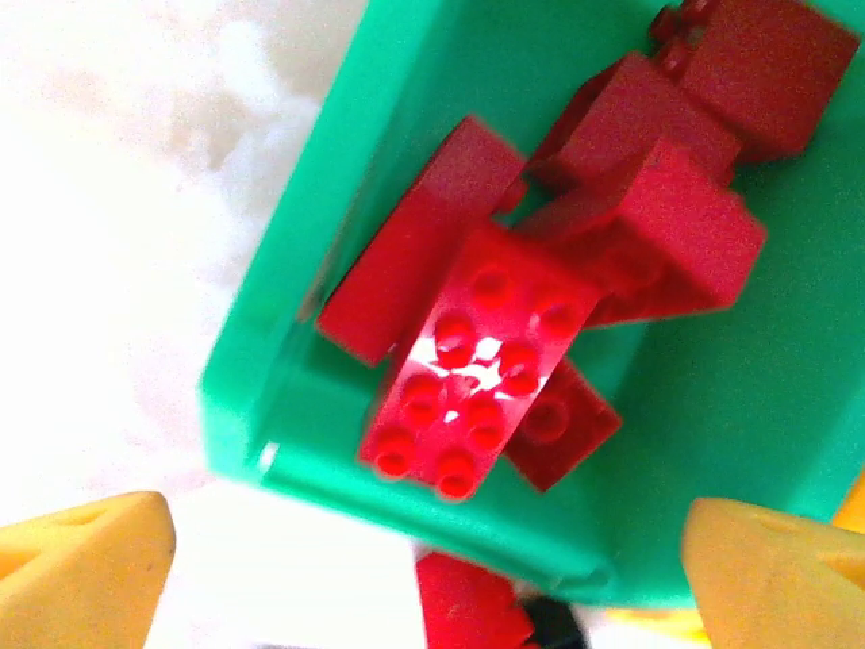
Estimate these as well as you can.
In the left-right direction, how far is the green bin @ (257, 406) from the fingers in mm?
Left: 30 millimetres

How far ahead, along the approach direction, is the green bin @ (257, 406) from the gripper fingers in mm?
9 millimetres

